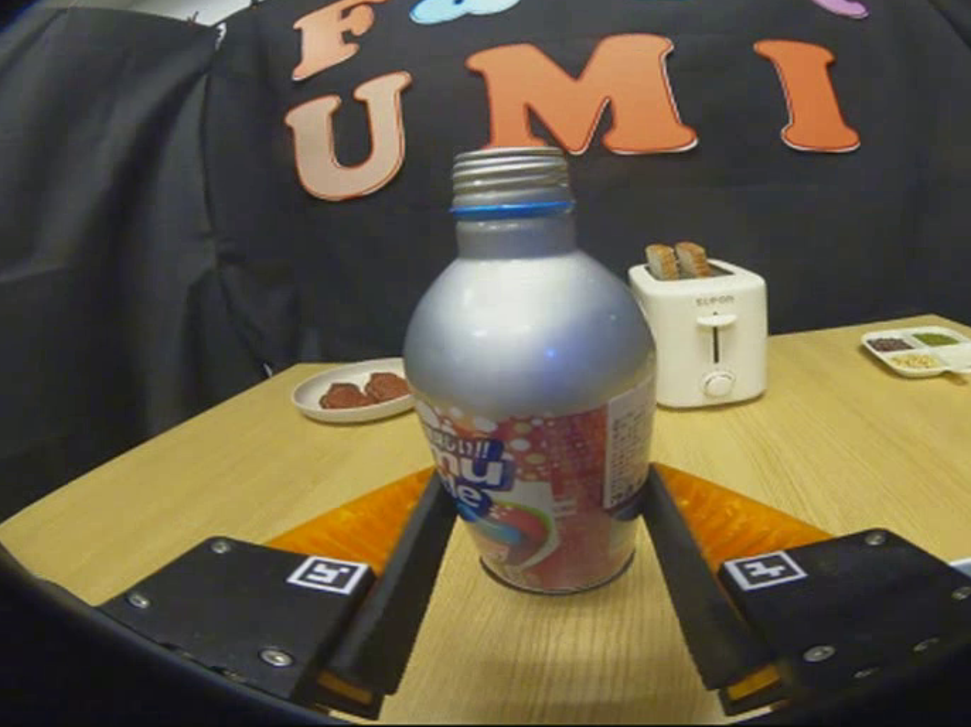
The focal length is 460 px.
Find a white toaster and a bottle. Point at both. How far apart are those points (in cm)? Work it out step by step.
White toaster: at (707, 311), depth ≈ 41.3 cm
Bottle: at (530, 337), depth ≈ 10.0 cm
Difference in the image plane ≈ 16.5 cm
Depth difference = 41.3 - 10.0 = 31.3 cm
Total distance = sqrt(difference in the image plane^2 + depth difference^2) = sqrt(16.5^2 + 31.3^2) = 35.4 cm
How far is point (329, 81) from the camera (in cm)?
80.8
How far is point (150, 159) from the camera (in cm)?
77.3
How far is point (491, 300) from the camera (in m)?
0.104
